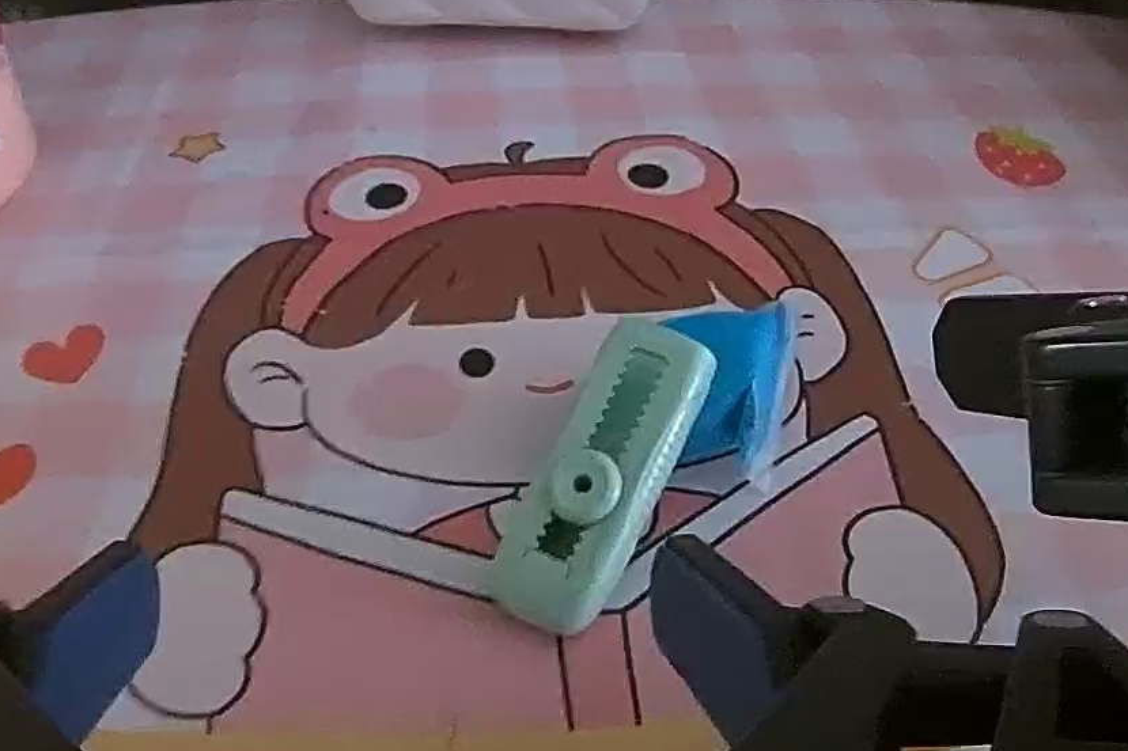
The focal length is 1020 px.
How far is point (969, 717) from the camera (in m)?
0.08
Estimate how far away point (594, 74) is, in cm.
37.9
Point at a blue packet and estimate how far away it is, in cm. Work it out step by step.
Pixel: (748, 387)
Edge pixels: (728, 310), (746, 475)
Apparent size = sqrt((746 - 728)^2 + (475 - 310)^2) = 166 px
Actual size: about 3.9 cm
Depth = focal length * actual size / apparent size = 1020 * 3.9 / 166 = 24.0 cm
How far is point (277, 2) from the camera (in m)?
0.45
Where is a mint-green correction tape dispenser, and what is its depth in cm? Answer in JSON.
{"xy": [605, 469], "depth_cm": 20.0}
